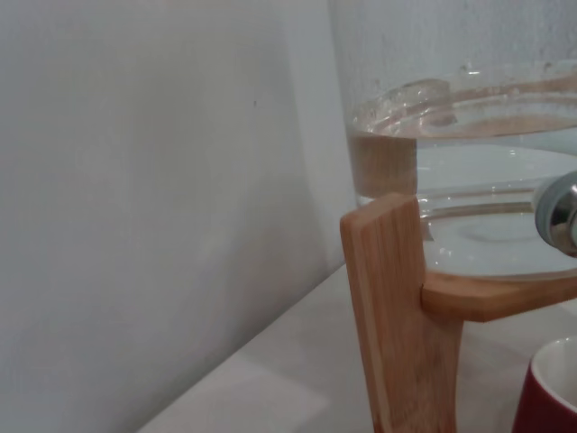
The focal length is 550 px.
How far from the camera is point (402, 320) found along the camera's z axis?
0.233m

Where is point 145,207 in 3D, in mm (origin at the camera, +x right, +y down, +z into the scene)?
(-82, -7, 330)

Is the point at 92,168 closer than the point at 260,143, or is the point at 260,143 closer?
the point at 92,168

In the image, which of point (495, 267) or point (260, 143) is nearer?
point (495, 267)

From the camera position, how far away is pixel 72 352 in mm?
307

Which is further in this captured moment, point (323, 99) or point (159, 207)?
point (323, 99)

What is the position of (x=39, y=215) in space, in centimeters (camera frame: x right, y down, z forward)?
(-12.4, -0.2, 28.3)

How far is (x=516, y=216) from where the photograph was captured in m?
0.227

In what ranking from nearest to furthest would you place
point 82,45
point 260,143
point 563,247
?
point 563,247, point 82,45, point 260,143

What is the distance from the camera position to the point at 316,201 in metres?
0.452

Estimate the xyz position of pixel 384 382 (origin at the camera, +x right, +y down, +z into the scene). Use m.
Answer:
(0.044, 0.070, 0.236)

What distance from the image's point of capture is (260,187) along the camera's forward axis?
401 mm

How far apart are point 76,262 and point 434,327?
0.190m

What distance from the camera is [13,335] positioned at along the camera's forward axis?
0.282 metres

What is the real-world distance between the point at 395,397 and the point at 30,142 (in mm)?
212

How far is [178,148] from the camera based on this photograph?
342 millimetres

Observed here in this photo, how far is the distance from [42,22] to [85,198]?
0.091 metres

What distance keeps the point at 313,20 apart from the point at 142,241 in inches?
8.48

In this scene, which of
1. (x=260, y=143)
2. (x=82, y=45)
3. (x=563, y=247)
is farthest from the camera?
(x=260, y=143)

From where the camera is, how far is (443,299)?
22.9 centimetres

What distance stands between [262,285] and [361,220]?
0.214 metres

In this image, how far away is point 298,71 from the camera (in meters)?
0.415

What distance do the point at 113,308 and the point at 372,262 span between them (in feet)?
0.573
